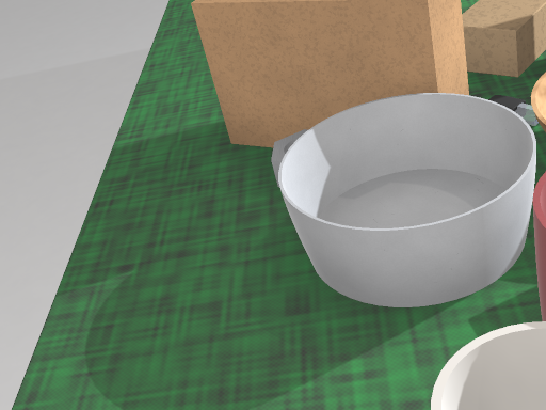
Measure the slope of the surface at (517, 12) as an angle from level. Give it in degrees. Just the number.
0
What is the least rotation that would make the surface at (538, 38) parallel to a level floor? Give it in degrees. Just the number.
90
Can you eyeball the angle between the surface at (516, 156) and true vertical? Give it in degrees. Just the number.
7
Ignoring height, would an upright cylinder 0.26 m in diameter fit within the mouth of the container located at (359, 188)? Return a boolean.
False
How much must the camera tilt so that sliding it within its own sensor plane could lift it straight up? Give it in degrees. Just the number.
33
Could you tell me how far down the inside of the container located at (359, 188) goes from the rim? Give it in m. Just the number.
0.05
